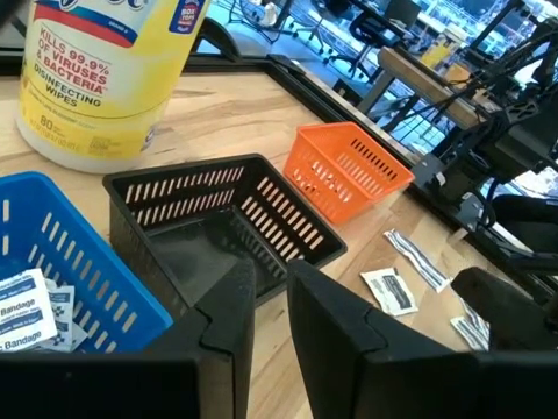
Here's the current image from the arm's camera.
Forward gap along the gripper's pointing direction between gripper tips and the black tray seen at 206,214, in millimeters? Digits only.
211
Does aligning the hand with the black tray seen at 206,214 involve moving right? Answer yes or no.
no
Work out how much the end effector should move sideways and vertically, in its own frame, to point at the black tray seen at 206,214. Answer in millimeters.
39 to the left, 58 down
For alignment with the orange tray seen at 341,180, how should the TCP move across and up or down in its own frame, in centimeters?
9.6 to the right, 4.8 down
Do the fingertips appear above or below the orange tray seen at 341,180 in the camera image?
below
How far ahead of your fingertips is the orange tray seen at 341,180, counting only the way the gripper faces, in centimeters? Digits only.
28.6
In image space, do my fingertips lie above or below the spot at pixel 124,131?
below
